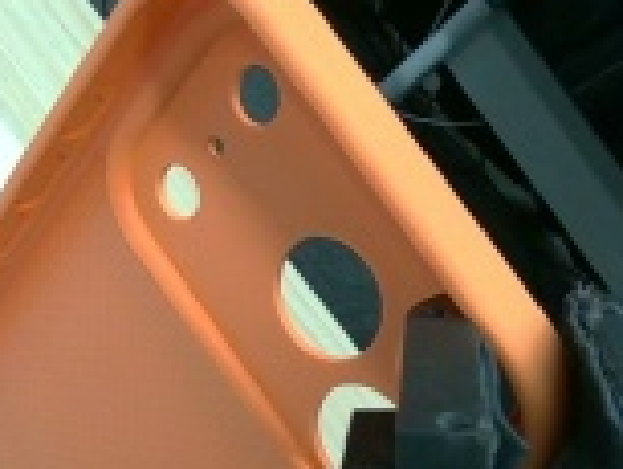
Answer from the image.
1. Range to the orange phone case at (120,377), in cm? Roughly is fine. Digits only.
14
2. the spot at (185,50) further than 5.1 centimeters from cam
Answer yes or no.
yes
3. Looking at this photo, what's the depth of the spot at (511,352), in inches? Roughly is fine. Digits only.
4
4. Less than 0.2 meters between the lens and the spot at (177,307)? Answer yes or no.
yes
